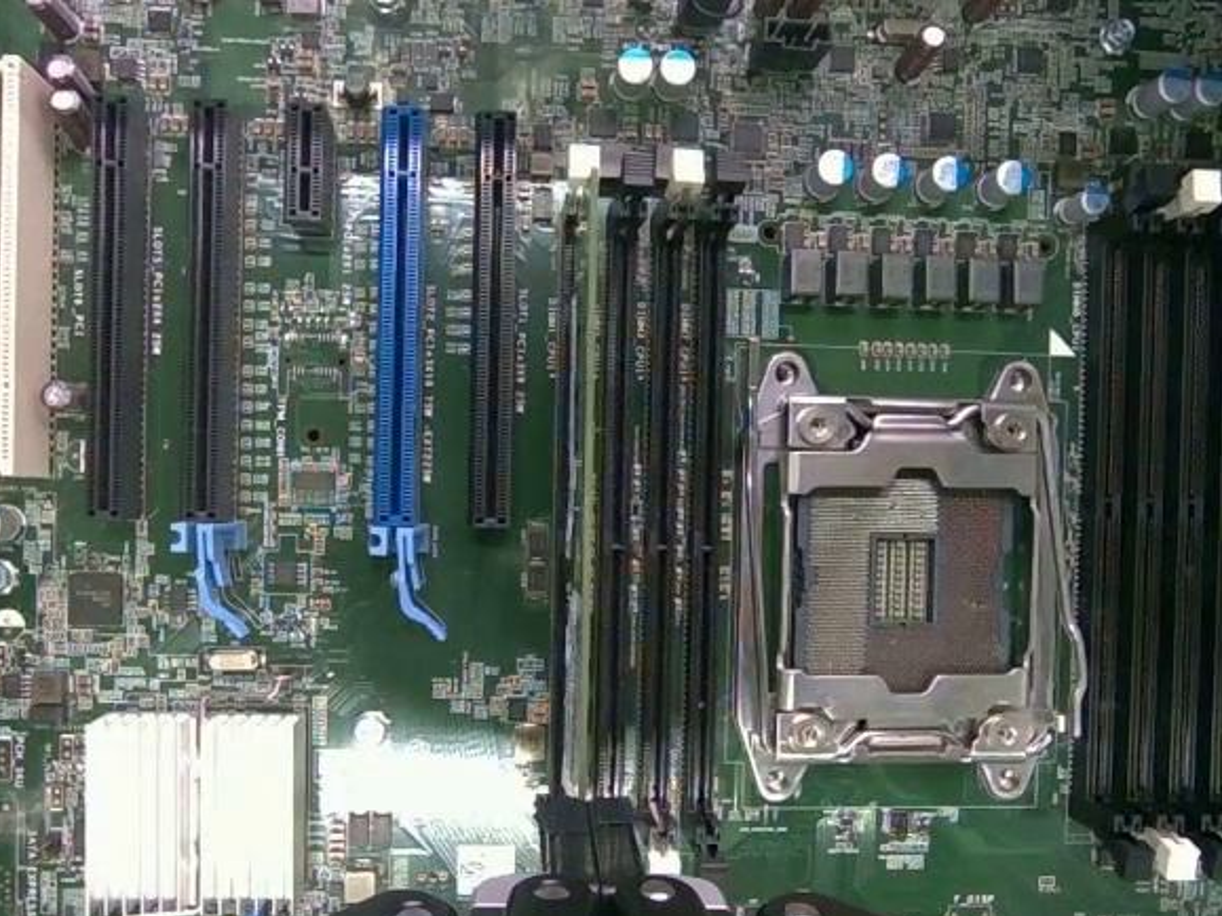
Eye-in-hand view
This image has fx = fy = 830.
**Question:** Turning the image 90 degrees clockwise, in which half would the heatsink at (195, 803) land, top or bottom?
**Answer:** top

**Question:** If one sentence says the heatsink is not left of centre and another says the heatsink is not right of centre, which sentence is wrong, the first or the second?
**Answer:** the first

